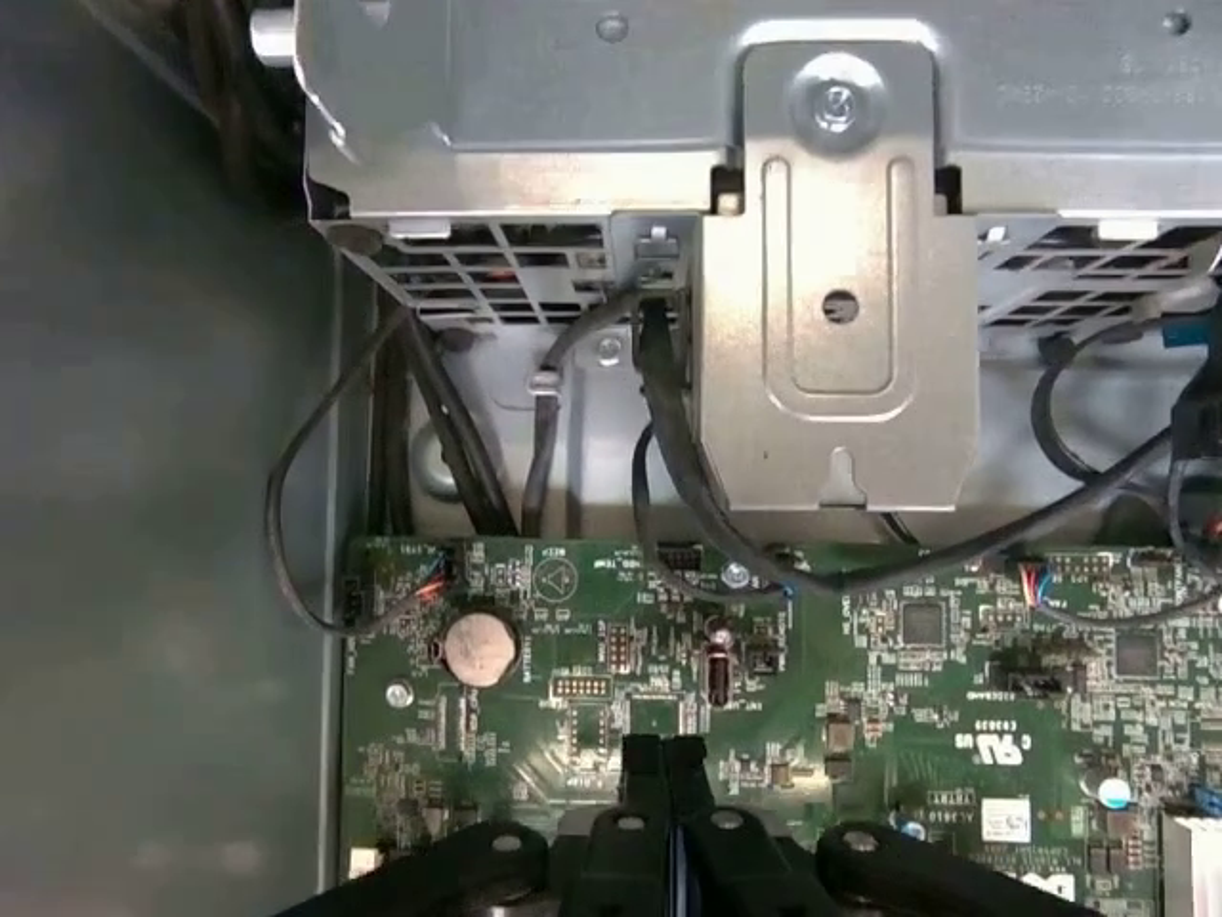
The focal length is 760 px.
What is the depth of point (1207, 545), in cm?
20.0
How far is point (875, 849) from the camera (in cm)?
10.5
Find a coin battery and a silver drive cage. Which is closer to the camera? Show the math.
Coin battery: at (480, 648), depth ≈ 20.8 cm
Silver drive cage: at (841, 289), depth ≈ 13.3 cm
Comparison: 13.3 < 20.8
Closer to the camera: silver drive cage
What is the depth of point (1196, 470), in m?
0.216
